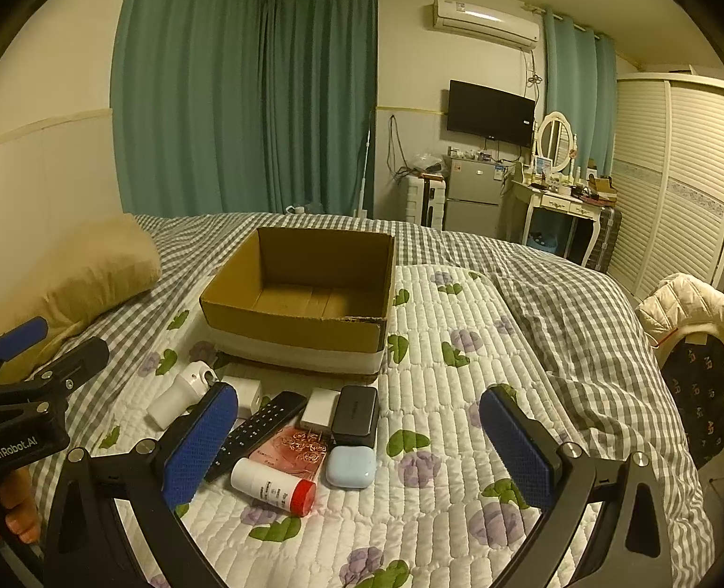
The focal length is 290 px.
Give the pixel coordinates of a black case.
Answer: (355, 413)
Judging from the image, how far is the black remote at (259, 432) from the spot at pixel (484, 192)? Report lengths in cm.
Answer: about 205 centimeters
Pick the nearer of the checked bedspread at (572, 315) and the spot at pixel (552, 152).
Answer: the checked bedspread at (572, 315)
